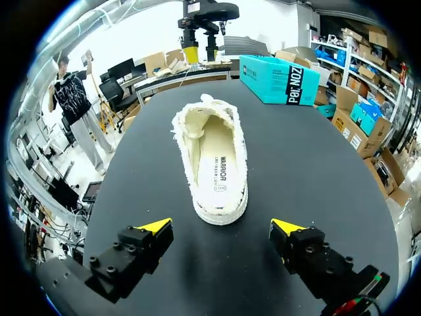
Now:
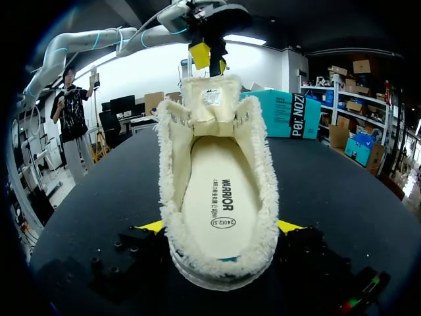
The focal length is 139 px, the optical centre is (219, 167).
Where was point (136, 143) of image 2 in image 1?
[148, 119]
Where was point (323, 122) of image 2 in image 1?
[333, 79]
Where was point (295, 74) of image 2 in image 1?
[305, 28]
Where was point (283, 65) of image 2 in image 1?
[292, 18]
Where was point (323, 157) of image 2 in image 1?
[312, 129]
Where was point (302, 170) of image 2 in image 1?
[285, 143]
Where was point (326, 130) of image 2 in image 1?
[335, 88]
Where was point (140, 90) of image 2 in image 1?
[138, 52]
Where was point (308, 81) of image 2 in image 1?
[319, 37]
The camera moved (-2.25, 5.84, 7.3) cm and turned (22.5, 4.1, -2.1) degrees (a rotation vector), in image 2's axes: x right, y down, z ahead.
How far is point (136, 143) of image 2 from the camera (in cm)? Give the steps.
Match in image 1: (148, 119)
Lens distortion: too large to triangulate
Depth by eye: about 36.1 cm
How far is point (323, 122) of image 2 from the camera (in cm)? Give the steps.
Match in image 1: (333, 79)
Lens distortion: too large to triangulate
Depth by eye: about 209.1 cm
